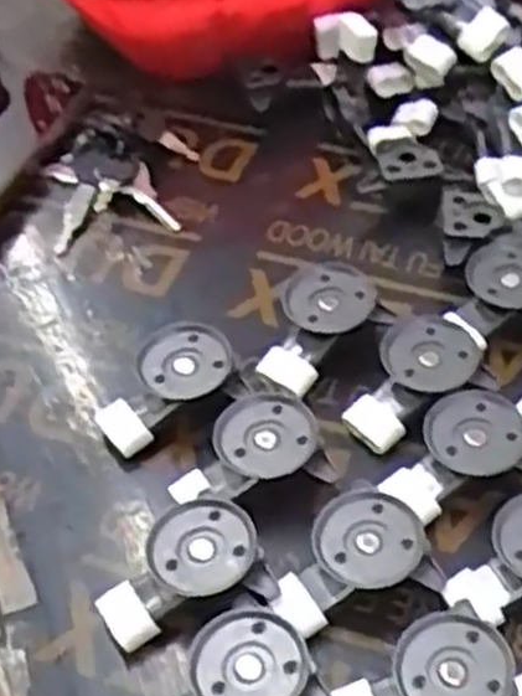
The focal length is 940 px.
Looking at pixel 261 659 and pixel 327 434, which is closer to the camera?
pixel 261 659

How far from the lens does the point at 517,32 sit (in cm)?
53.7

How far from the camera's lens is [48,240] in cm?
53.6

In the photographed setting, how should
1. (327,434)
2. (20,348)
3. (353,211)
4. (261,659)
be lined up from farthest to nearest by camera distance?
(353,211) > (20,348) > (327,434) > (261,659)

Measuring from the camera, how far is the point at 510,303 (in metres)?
0.453

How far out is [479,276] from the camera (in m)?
0.459

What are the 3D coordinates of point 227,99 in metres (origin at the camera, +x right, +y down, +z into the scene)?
(-0.018, -0.147, 0.591)

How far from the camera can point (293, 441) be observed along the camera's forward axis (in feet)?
1.314

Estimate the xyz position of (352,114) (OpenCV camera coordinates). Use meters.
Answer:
(0.055, -0.134, 0.563)

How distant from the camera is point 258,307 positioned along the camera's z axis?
48.8 centimetres

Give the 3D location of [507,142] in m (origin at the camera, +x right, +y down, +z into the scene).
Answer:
(0.136, -0.113, 0.521)

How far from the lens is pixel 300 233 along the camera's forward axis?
20.84 inches

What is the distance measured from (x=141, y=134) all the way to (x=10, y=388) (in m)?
0.185

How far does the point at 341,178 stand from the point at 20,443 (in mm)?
240

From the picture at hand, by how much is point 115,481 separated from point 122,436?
0.069 ft

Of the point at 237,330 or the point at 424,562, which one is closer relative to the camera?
the point at 424,562

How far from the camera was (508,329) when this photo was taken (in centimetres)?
45.9

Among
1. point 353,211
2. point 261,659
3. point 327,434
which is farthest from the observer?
point 353,211

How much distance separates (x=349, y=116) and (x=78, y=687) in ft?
1.164

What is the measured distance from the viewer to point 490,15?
0.535m

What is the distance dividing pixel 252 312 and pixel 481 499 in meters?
0.157

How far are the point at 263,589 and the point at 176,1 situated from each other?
329mm

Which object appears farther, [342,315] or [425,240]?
[425,240]
